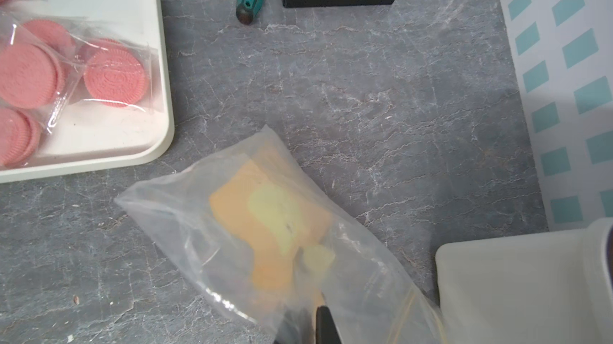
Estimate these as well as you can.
**Tell me whether the green-handled screwdriver is left or right of the end effector.
A. right
B. left**
B. left

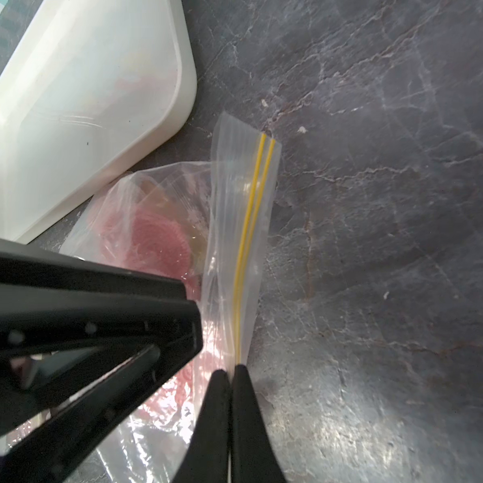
**Tell me whether the white plastic tray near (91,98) is left or right of the end effector.
A. left
B. right**
A. left

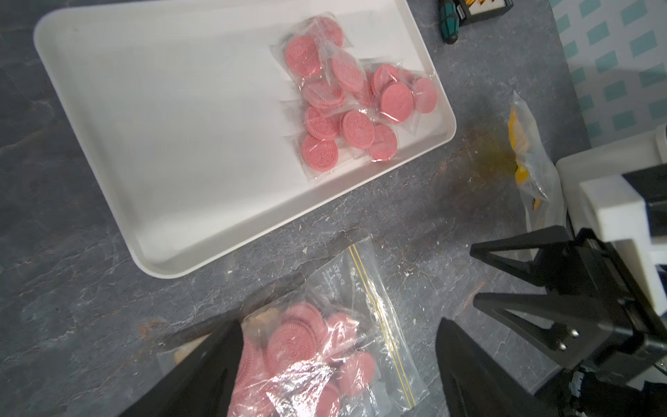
**Tell me whether the white tray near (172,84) is left or right of the end effector.
A. left
B. right**
A. left

